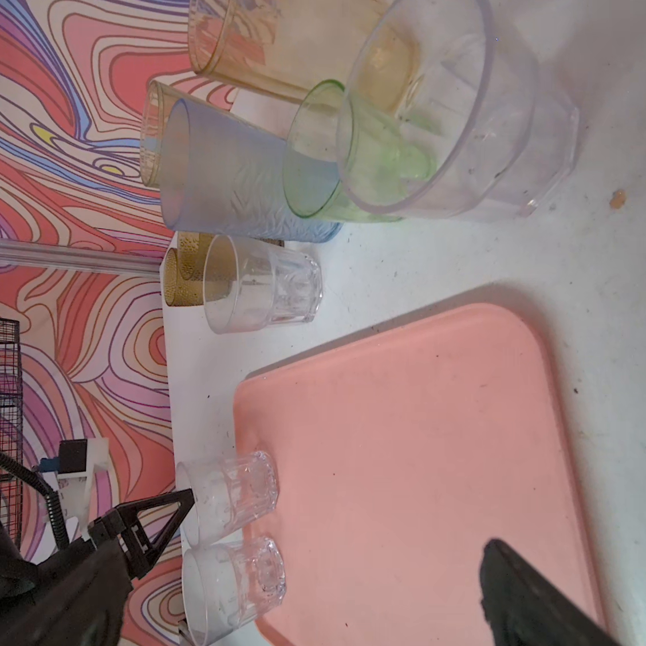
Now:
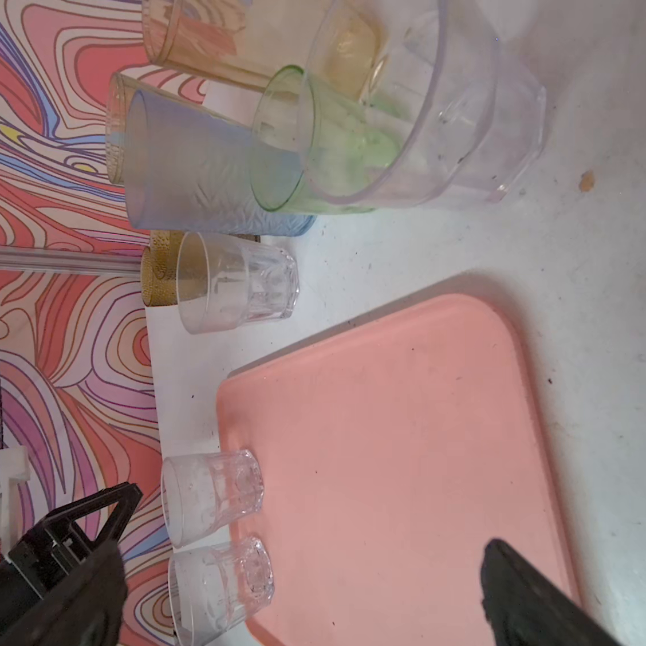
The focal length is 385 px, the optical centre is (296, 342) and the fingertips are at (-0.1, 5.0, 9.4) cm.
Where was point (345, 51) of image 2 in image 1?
[379, 67]
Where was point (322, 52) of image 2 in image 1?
[358, 68]
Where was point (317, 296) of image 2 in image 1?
[340, 302]
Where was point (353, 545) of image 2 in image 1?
[369, 548]
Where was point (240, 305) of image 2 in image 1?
[266, 307]
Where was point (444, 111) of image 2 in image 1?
[484, 129]
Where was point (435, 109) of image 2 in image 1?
[475, 128]
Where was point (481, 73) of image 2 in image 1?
[519, 94]
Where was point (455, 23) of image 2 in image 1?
[499, 49]
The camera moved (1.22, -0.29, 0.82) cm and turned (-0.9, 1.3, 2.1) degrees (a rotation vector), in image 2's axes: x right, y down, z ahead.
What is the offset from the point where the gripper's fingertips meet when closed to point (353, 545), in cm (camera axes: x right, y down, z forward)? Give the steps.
Same point in image 1: (369, 548)
Lens distortion: small
With the camera's turn undone = (369, 548) rotated by (0.9, -1.3, -2.1) degrees = (367, 537)
Disparity in x = 367 - 353 = 14 px
Pixels from centre = 367 - 296 = 71 px
Depth = (focal length × move right - pixels from centre × move ahead) / disparity = (385 × 1.22 - 71 × 0.82) / 14 = (469.7 - 58.22) / 14 = 411.48 / 14 = 29.4 cm
Right of the camera ≈ 4.4 cm
Down from the camera ≈ 14.6 cm
Offset = (right, down, depth) - fingertips = (4.4, 14.6, 29.4) - (-0.1, 5.0, 9.4) = (4.5, 9.6, 20.0) cm
Between the fingers? no
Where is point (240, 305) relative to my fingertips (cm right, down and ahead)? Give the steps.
Same point in image 1: (266, 307)
Lens distortion: small
With the camera's turn undone = (266, 307) rotated by (0.9, -1.3, -2.1) degrees = (256, 302)
Disparity in x = 256 - 240 = 16 px
Pixels from centre = 256 - 296 = -40 px
Depth = (focal length × move right - pixels from centre × move ahead) / disparity = (385 × 1.22 - (-40) × 0.82) / 16 = (469.7 - (-32.8)) / 16 = 502.5 / 16 = 31.4 cm
Right of the camera ≈ -4.5 cm
Down from the camera ≈ -2.8 cm
Offset = (right, down, depth) - fingertips = (-4.5, -2.8, 31.4) - (-0.1, 5.0, 9.4) = (-4.4, -7.8, 22.0) cm
Between the fingers? no
